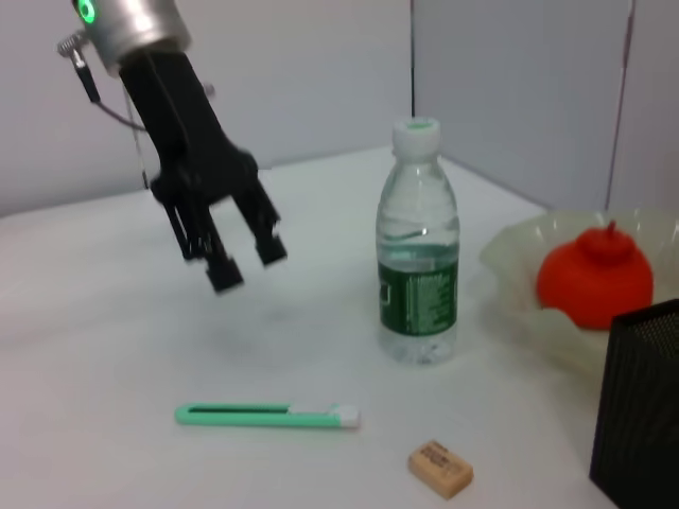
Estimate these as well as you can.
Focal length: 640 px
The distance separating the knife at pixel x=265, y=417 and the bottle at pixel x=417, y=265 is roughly 14 cm.
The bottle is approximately 6 cm in width.
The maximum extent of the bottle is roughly 18 cm.
